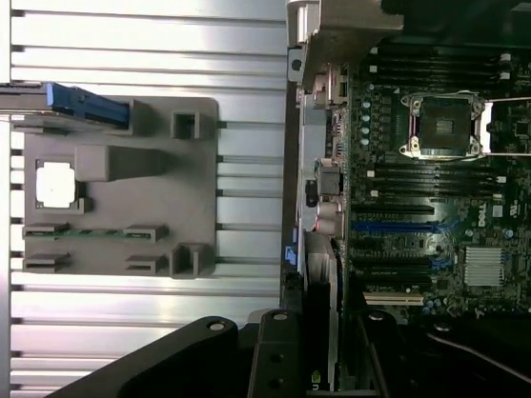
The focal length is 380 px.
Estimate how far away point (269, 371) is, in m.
0.078
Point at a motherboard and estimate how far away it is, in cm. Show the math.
Location: (448, 135)
Edge pixels: (437, 313), (454, 50)
Span in the image = sqrt((454 - 437)^2 + (313 - 50)^2) = 264 px
Real span ≈ 30.2 cm
Depth = focal length * real span / span in the image = 380 * 30.2 / 264 = 43.5 cm
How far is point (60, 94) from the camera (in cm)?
27.6
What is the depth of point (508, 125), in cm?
42.8
